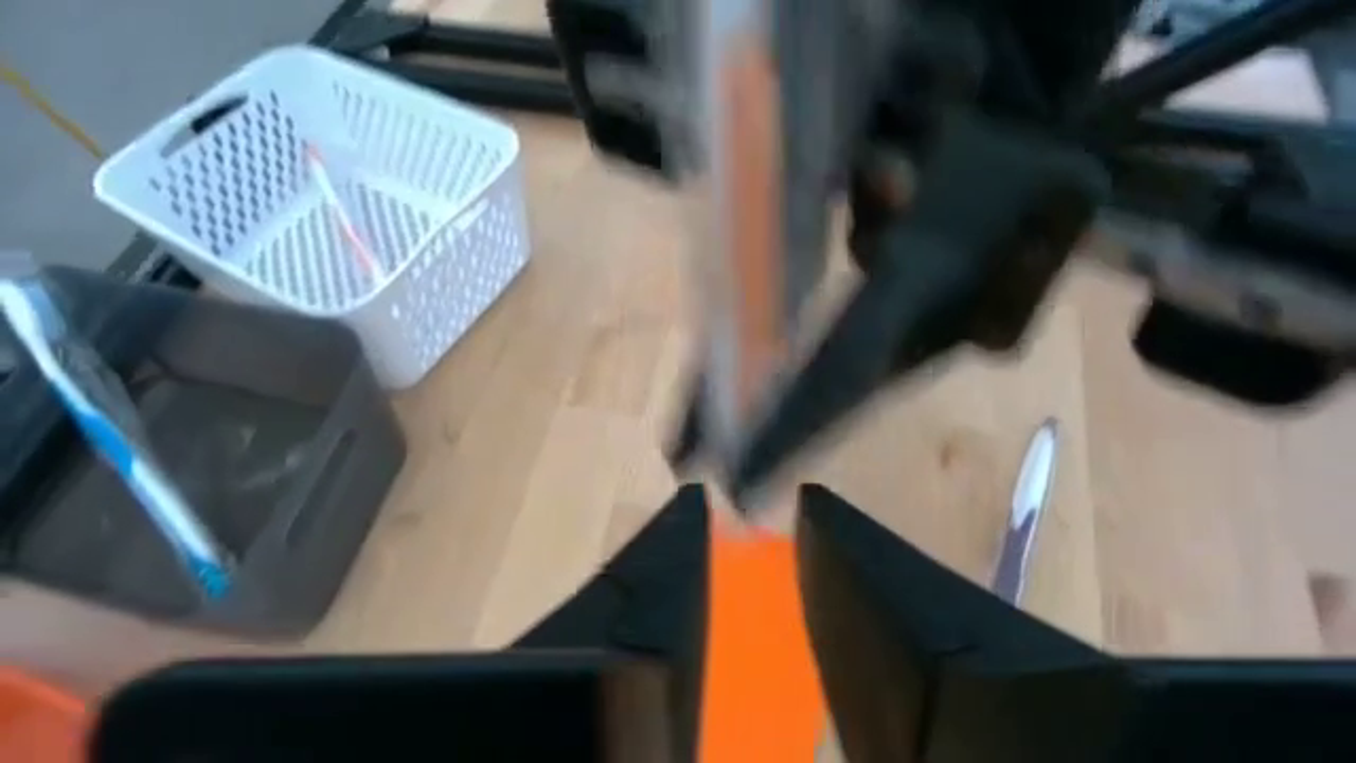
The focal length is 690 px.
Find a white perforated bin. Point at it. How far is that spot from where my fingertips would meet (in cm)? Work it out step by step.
Where the fingertips would meet: pixel (747, 508), depth ≈ 11.0 cm
White perforated bin: pixel (215, 187), depth ≈ 41.1 cm
Forward = object depth - fingertip depth = 41.1 - 11.0 = 30.1 cm
Right of the fingertips ≈ -29.3 cm
Down from the fingertips ≈ -14.1 cm
Straight-line distance = sqrt(forward^2 + right^2 + down^2) = sqrt(30.1^2 + (-29.3)^2 + (-14.1)^2) = 44.3 cm
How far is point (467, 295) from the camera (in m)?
0.385
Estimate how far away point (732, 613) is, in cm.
31.5
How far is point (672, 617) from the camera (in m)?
0.065
